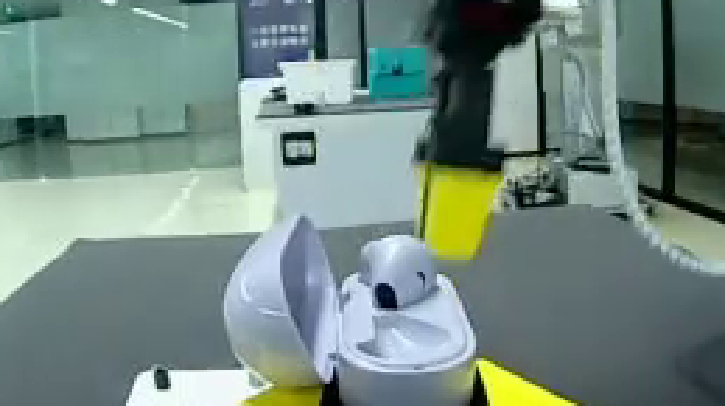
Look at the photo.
Do you know how wide the earbud is, in inches? Digits only. Answer: 0.6
